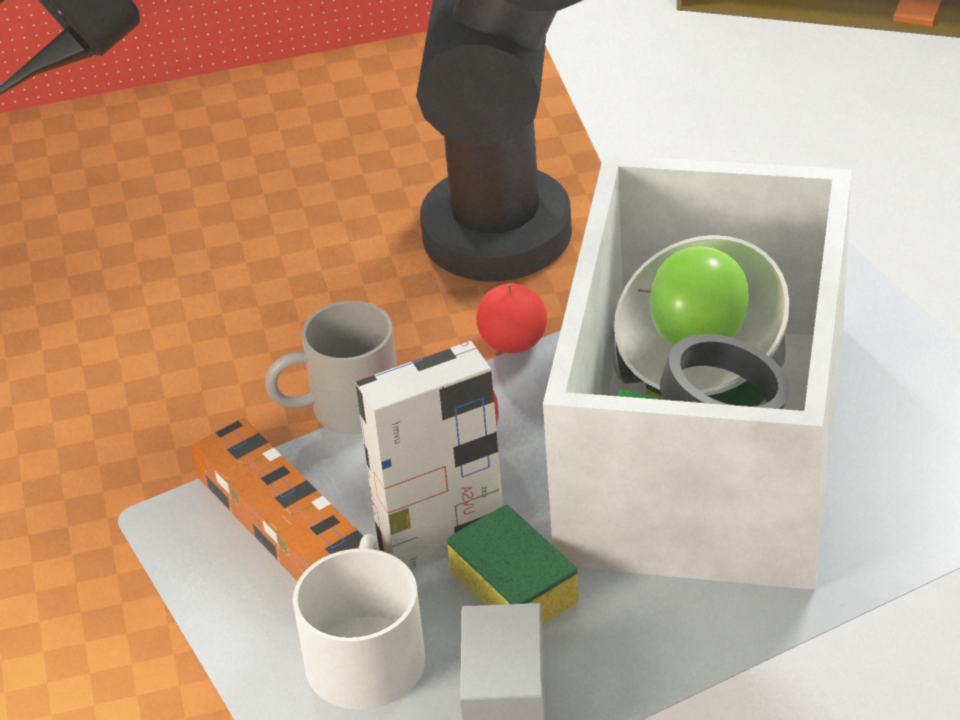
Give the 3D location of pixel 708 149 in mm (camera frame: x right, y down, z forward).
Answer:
(326, -301, 3259)

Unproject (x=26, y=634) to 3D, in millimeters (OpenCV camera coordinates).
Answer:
(-346, 209, 1742)

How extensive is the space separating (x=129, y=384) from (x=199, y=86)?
0.44m

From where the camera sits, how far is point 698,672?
1.67m

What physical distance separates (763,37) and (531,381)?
65.75 inches

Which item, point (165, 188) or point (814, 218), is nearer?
point (814, 218)

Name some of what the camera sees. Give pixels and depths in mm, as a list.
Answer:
- box [430,451]: 1693 mm

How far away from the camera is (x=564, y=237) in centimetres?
202.8

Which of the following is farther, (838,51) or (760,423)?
(838,51)

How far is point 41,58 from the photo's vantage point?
1.99 meters

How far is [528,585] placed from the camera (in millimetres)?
1692

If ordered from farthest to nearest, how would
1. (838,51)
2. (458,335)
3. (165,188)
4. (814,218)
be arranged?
(838,51) > (165,188) > (458,335) > (814,218)

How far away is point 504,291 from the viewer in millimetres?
1919

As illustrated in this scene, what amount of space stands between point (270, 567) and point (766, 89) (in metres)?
1.78

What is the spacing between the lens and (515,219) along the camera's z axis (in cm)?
200.9

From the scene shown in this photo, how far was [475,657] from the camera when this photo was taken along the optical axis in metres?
1.61

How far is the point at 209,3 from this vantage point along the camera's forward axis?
7.351 ft

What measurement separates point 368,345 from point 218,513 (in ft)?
0.65
